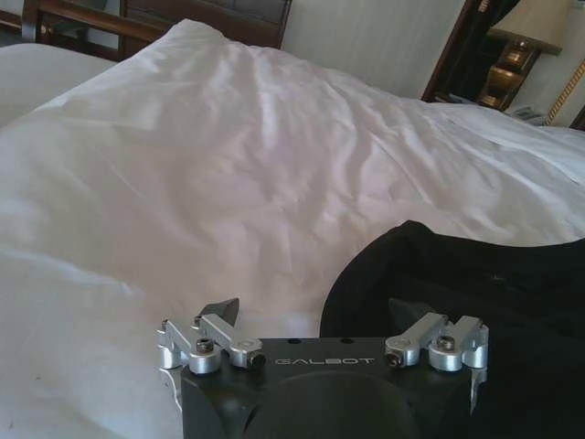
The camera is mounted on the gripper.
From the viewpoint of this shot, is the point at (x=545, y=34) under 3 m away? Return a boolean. true
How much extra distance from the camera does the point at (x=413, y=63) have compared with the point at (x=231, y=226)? 3.0 m
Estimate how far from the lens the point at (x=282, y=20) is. 2.6 m
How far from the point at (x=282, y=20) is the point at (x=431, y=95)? 1.6 m
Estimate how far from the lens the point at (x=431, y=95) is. 3.4 m
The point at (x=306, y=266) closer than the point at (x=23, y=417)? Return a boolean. false
